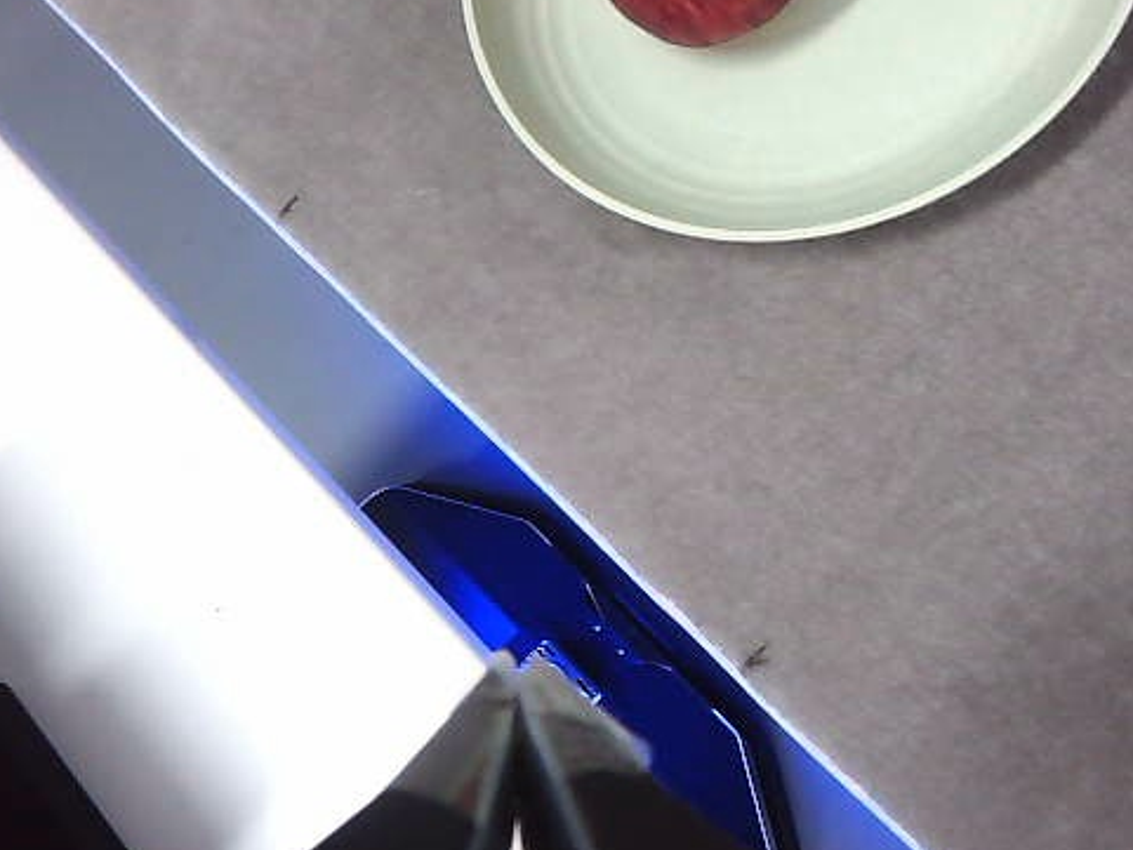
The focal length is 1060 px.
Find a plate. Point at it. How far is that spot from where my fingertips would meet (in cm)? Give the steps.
Where the fingertips would meet: pixel (519, 691), depth ≈ 13.4 cm
Plate: pixel (929, 48), depth ≈ 31.8 cm
Forward = object depth − fingertip depth = 31.8 − 13.4 = 18.4 cm
Right of the fingertips ≈ 12.2 cm
Down from the fingertips ≈ -15.7 cm
Total distance = √(forward² + right² + down²) = √(18.4² + 12.2² + (-15.7)²) = 27.1 cm
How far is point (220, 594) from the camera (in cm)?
35.6
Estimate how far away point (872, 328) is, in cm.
31.7
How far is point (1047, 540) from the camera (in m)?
0.296
